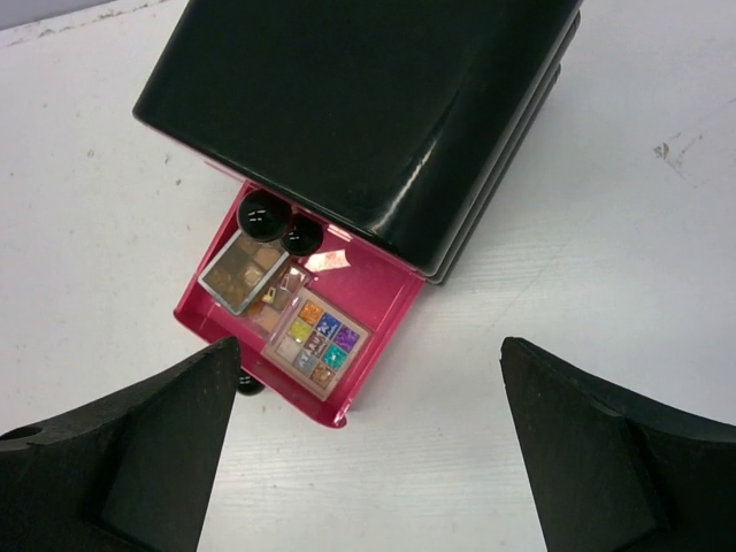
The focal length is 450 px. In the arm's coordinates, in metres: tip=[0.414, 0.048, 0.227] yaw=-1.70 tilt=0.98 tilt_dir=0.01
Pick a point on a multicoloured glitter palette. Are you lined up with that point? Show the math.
Multicoloured glitter palette: at (315, 344)
Where the gripper would land, going straight down: (428, 339)
Error right in the image ≈ -0.094 m
Error up in the image ≈ -0.002 m
Image right, in the arm's axes = (cos(yaw), sin(yaw)) = (cos(-1.70), sin(-1.70)) = (-0.129, -0.992)
Image up, in the arm's axes = (-sin(yaw), cos(yaw)) = (0.992, -0.129)
Move = error right × image right + error up × image up = -0.094 × (-0.129, -0.992) + (-0.002) × (0.992, -0.129) = (0.010, 0.094) m
Goal = tip + move = (0.414, 0.048) + (0.010, 0.094) = (0.424, 0.142) m
Distance to move = √(0.010² + 0.094²) = 0.095 m
Lined up (within 0.02 m)? 0.095 ≥ 0.02, so no
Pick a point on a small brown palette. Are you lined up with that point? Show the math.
Small brown palette: at (246, 265)
Where the gripper would land, going straight down: (428, 339)
Error right in the image ≈ -0.149 m
Error up in the image ≈ 0.064 m
Image right, in the arm's axes = (cos(yaw), sin(yaw)) = (cos(-1.70), sin(-1.70)) = (-0.129, -0.992)
Image up, in the arm's axes = (-sin(yaw), cos(yaw)) = (0.992, -0.129)
Move = error right × image right + error up × image up = -0.149 × (-0.129, -0.992) + 0.064 × (0.992, -0.129) = (0.083, 0.140) m
Goal = tip + move = (0.414, 0.048) + (0.083, 0.140) = (0.497, 0.188) m
Distance to move = √(0.083² + 0.140²) = 0.163 m
Lined up (within 0.02 m)? 0.163 ≥ 0.02, so no
